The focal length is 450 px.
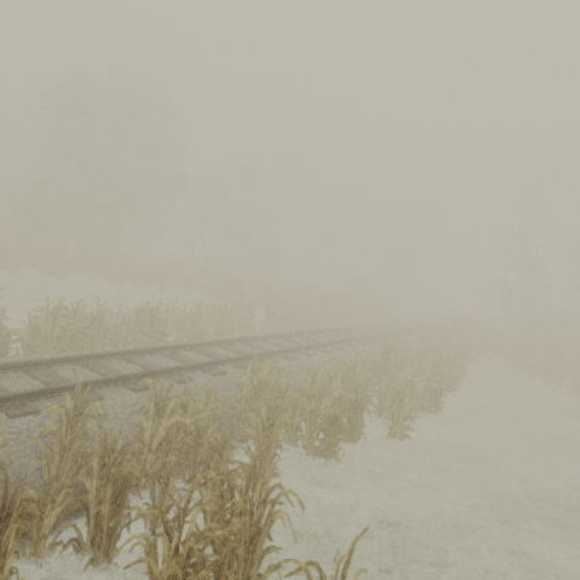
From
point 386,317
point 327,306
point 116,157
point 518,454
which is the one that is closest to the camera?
point 518,454

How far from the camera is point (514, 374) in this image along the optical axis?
80.7 ft

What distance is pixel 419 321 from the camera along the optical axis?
110 ft

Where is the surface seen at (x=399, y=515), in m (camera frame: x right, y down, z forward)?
(2.06, 4.14, 9.16)

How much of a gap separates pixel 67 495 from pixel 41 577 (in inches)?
39.3

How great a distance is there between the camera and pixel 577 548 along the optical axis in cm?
913

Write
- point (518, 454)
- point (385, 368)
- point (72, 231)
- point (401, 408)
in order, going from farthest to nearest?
point (72, 231)
point (385, 368)
point (518, 454)
point (401, 408)

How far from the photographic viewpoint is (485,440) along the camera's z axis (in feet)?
46.5

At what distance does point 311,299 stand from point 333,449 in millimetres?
19822

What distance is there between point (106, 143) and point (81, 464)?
30.0 meters

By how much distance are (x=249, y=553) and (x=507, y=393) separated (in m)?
17.4

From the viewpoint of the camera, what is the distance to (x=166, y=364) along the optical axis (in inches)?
478

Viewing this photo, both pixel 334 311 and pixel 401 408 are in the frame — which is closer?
pixel 401 408

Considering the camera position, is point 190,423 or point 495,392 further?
point 495,392

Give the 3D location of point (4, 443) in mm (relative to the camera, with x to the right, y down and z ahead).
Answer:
(-4211, 2206, 7165)

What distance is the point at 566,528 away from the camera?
9797mm

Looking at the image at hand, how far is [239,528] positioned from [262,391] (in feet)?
15.0

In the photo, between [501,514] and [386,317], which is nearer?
[501,514]

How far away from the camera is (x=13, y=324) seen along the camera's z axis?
17580mm

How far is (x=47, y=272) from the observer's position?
27749 millimetres
